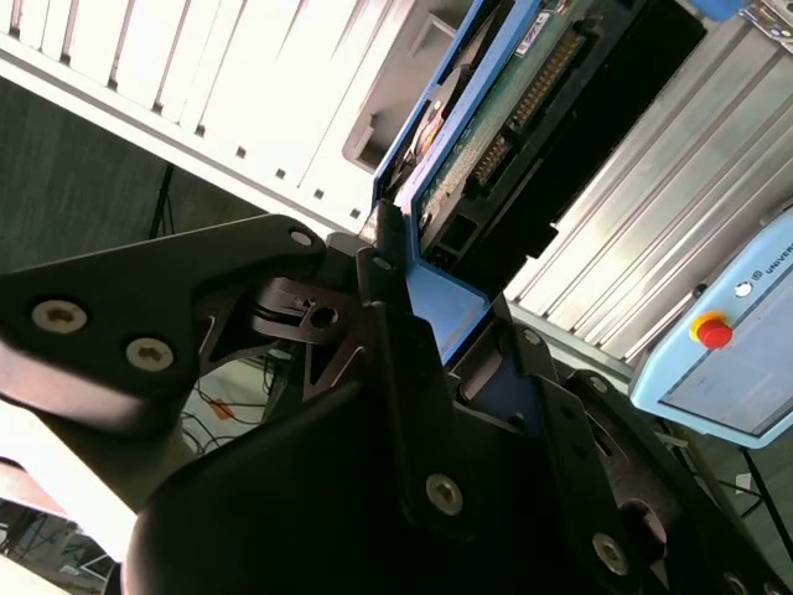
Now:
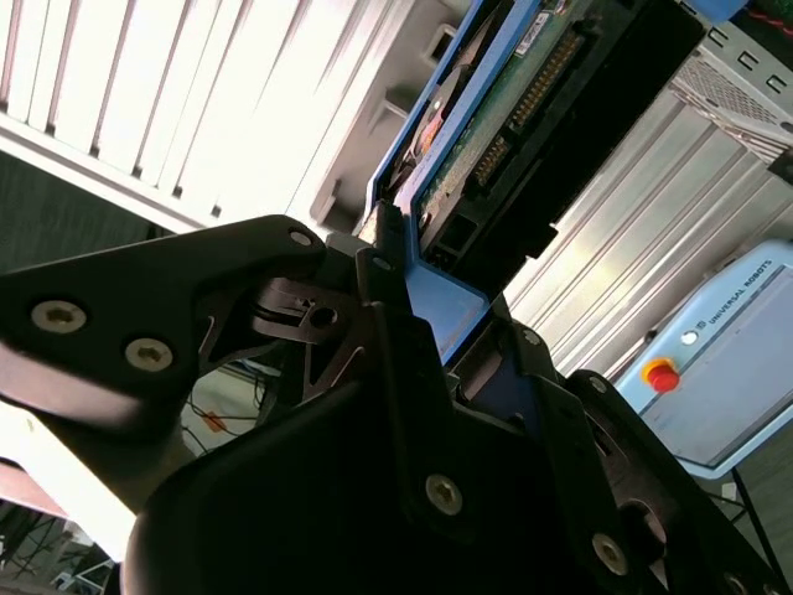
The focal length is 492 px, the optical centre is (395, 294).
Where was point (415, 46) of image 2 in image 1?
out of view
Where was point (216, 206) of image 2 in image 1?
[240, 147]
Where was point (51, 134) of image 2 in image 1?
[66, 63]
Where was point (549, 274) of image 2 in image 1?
[594, 222]
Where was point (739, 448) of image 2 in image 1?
[786, 415]
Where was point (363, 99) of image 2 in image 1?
[404, 22]
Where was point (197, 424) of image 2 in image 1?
[204, 411]
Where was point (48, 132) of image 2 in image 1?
[64, 61]
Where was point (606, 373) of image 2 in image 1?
[648, 334]
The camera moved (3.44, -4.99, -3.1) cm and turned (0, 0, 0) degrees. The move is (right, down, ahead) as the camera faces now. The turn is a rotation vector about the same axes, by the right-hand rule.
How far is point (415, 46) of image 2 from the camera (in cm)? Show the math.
Same point in image 1: out of view, so can't triangulate
Depth: about 39.9 cm
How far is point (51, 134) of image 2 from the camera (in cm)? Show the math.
Same point in image 1: (66, 63)
Lens distortion: small
Without the rotation = (66, 63) rotated by (0, 0, 0) degrees = (66, 63)
Disparity in y = 63 - 134 = -71 px
Pixels from centre = 63 - 294 = -231 px
Depth = (focal length * move down - pixels from centre * move ahead) / disparity = (492 * (-4.99) - (-231) * (-3.1)) / (-71) = (-2455.08 - 716.1) / (-71) = -3171.18 / (-71) = 44.7 cm
